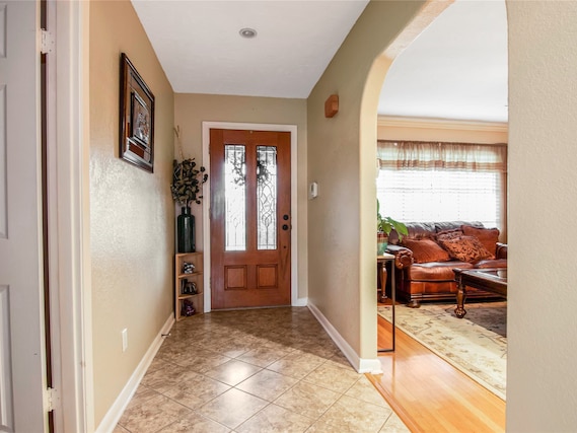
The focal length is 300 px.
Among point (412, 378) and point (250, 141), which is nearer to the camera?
point (412, 378)

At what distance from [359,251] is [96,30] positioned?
1.97 metres

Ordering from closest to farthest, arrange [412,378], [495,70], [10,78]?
[10,78]
[412,378]
[495,70]

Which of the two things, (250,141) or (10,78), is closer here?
(10,78)

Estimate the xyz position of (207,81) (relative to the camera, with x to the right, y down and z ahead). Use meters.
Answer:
(-0.87, -1.45, 3.28)

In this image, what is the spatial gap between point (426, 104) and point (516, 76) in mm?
3730

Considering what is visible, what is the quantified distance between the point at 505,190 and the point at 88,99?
230 inches

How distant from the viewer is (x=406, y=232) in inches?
86.6

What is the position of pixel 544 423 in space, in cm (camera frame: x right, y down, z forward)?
(72, 58, 85)

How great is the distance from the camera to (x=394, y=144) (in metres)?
4.82

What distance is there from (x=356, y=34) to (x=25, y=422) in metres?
2.88

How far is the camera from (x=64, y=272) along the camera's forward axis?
130 centimetres

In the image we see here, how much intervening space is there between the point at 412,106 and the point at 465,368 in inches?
137

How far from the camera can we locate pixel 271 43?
251cm

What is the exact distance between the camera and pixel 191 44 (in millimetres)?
2530

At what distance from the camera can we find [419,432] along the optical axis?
1.55 meters

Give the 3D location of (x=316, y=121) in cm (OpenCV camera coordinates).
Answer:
(31, -105, 335)

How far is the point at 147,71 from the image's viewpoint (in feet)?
7.97

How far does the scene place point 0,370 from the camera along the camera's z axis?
1258 mm

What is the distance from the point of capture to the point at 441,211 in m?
4.99

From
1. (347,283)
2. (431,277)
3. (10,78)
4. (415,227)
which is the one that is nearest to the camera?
(10,78)

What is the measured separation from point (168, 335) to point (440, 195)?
14.6ft
